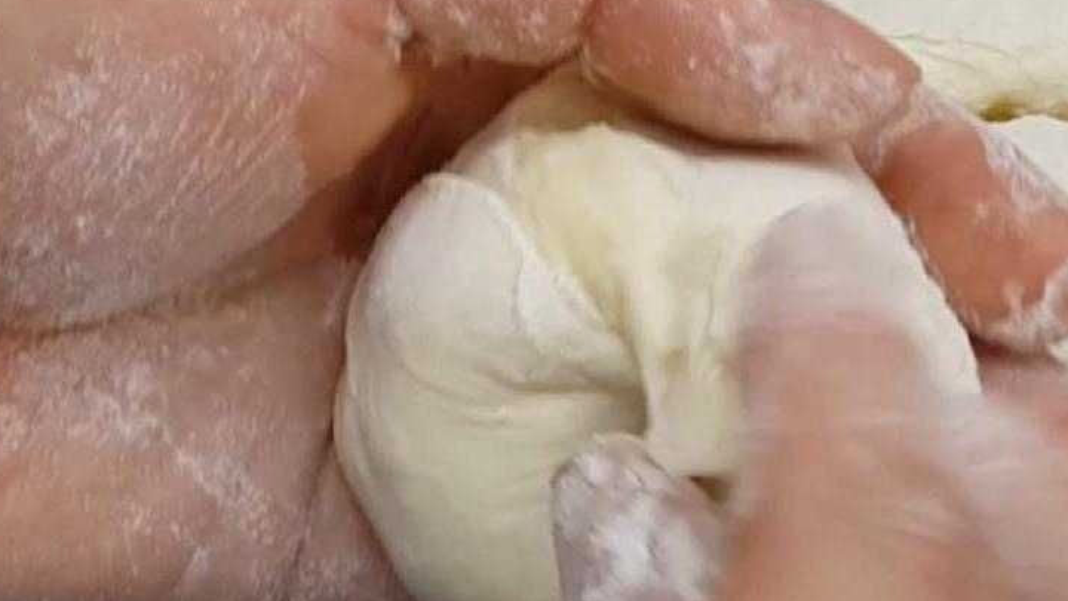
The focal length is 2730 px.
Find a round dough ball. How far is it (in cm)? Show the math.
Location: (573, 337)
Edges: (365, 508), (798, 156)
Size in the image = sqrt((798 - 365)^2 + (508 - 156)^2) = 558 px
Real size ≈ 5.5 cm
Depth = focal length * real size / size in the image = 2730 * 5.5 / 558 = 26.9 cm
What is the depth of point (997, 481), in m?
0.23
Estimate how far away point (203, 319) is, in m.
0.30
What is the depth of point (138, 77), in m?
0.27
